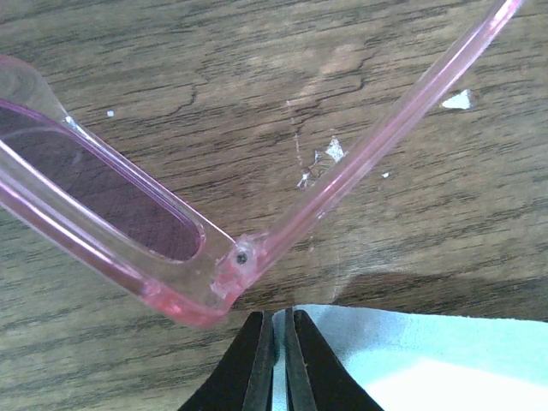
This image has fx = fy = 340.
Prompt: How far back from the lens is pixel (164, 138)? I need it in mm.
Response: 89 mm

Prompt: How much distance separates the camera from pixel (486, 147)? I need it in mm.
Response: 94 mm

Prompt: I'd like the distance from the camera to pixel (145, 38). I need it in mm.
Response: 86 mm

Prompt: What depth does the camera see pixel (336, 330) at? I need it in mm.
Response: 98 mm

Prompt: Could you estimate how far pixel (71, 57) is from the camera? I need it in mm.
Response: 85 mm

